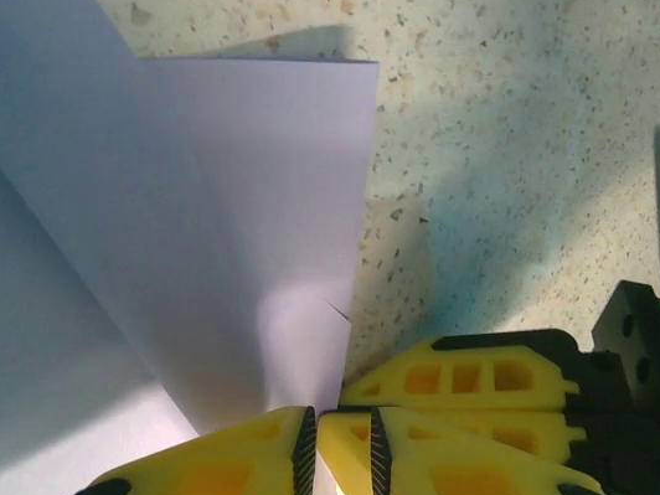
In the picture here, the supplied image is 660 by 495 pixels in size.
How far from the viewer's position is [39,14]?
0.063 metres

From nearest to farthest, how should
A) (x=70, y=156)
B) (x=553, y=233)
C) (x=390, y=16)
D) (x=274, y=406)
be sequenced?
1. (x=70, y=156)
2. (x=390, y=16)
3. (x=274, y=406)
4. (x=553, y=233)

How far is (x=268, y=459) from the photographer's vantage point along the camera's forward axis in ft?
0.223

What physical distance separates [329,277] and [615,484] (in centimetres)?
7.4

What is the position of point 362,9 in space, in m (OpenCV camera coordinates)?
(0.007, -0.048, 0.097)

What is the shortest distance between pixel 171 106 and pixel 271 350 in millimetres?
63

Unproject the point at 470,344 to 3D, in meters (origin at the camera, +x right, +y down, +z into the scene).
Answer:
(0.040, 0.028, 0.137)

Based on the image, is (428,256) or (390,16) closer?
(390,16)

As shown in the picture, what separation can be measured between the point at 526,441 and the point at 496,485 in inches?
2.05

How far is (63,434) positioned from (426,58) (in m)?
0.110

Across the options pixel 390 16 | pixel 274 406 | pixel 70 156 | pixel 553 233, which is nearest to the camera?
pixel 70 156

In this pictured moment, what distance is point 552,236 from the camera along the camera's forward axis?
195 millimetres

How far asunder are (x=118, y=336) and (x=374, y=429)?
50 mm

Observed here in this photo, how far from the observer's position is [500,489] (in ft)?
0.210

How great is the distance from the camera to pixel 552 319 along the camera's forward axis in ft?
0.752

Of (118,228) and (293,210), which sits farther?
(293,210)

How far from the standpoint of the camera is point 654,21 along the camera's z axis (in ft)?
0.604

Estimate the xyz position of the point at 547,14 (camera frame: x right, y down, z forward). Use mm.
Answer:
(63, -67, 138)

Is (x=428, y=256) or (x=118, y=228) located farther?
(x=428, y=256)

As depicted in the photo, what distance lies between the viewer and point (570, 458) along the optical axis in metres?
0.101

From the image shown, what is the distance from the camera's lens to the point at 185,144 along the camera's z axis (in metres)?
0.081

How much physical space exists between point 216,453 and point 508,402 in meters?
0.077

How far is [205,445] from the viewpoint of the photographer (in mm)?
72
